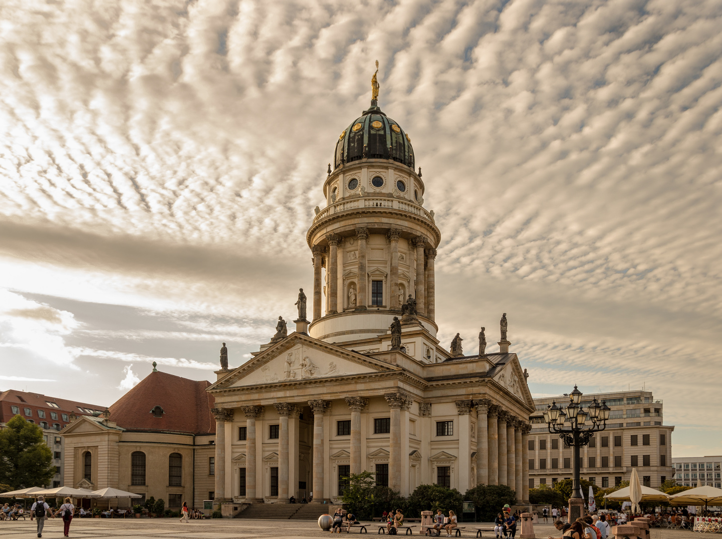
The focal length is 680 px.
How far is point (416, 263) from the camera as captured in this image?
220 ft

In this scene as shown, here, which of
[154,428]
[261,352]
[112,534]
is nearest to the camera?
[112,534]

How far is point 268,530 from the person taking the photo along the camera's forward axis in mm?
34688

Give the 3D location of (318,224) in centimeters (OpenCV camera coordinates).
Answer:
(-426, -448, 6844)

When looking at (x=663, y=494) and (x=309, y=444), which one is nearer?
(x=663, y=494)

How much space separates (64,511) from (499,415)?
125 ft

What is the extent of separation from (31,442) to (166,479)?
63.1ft

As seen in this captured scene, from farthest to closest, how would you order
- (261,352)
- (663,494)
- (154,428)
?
(154,428), (261,352), (663,494)

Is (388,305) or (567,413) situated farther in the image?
(388,305)

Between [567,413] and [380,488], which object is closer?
[567,413]

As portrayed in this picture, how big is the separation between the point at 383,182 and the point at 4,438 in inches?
1922

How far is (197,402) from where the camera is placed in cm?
7525

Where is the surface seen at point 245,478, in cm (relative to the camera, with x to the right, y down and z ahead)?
(-960, 1740, 5681)

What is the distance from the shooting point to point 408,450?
51.7 meters

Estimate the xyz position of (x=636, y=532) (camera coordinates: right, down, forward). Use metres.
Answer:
(9.20, 8.76, 22.75)

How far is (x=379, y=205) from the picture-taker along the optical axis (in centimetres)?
6531

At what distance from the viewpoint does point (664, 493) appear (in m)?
47.0

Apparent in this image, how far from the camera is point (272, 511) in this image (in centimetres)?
5184

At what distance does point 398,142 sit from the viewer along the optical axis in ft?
232

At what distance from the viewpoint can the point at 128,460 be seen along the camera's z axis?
64.7 metres

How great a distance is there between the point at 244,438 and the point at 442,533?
26942mm

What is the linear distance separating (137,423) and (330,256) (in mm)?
25166

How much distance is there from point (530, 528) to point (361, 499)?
669 inches
